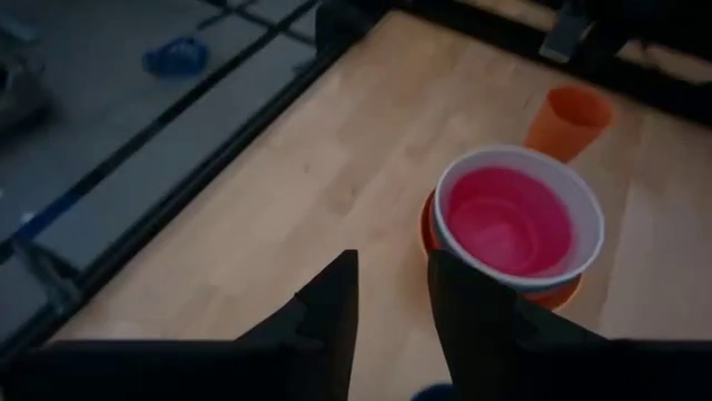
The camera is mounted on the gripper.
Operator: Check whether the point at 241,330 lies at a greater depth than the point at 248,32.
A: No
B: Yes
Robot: A
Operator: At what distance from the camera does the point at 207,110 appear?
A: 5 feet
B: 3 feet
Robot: A
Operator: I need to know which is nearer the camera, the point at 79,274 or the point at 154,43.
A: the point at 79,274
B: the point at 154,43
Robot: A
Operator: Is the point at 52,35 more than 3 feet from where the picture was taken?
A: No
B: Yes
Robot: B
